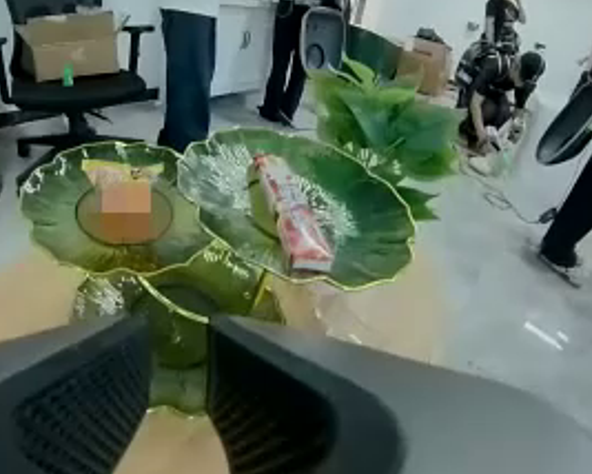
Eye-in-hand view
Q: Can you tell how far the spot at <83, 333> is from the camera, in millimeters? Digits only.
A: 82
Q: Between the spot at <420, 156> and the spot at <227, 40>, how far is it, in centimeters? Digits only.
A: 185.1
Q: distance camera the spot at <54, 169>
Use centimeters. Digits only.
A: 28.7
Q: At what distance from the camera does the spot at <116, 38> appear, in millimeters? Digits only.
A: 990
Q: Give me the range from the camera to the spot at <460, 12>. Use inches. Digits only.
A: 160.3
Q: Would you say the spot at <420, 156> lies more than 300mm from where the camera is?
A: Yes
